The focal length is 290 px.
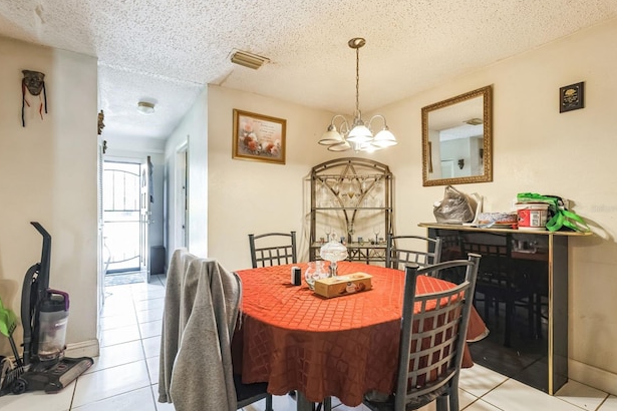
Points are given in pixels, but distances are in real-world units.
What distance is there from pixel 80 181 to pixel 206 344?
202 cm

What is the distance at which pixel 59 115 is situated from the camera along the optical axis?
2237mm

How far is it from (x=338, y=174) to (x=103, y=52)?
255cm

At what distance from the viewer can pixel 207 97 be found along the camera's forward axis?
2919mm

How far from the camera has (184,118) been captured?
391 cm

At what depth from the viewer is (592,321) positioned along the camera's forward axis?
1.98 m

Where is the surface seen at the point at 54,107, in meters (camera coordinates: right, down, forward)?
(-1.94, -0.75, 2.22)

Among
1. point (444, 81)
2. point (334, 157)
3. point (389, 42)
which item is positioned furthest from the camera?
point (334, 157)

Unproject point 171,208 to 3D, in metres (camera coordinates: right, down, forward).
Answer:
(-2.27, 0.04, 4.78)

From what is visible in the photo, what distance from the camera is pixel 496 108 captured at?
249cm

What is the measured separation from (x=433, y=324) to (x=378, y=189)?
8.19ft

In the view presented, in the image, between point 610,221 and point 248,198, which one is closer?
point 610,221

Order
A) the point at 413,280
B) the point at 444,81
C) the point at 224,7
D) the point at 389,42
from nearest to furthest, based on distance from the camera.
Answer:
1. the point at 413,280
2. the point at 224,7
3. the point at 389,42
4. the point at 444,81

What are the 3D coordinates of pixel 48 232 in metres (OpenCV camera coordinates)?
(-1.97, 0.20, 2.19)

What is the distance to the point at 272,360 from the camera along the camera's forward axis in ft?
3.55

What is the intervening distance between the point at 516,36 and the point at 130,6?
2579 millimetres

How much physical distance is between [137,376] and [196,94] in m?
2.71

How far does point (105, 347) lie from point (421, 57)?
3.58 metres

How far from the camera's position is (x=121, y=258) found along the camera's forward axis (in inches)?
213

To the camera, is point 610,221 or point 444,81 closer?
point 610,221

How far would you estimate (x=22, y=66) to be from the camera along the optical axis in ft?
6.98

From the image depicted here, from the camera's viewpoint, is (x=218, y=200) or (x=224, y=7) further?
(x=218, y=200)

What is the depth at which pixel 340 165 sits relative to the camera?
3652mm
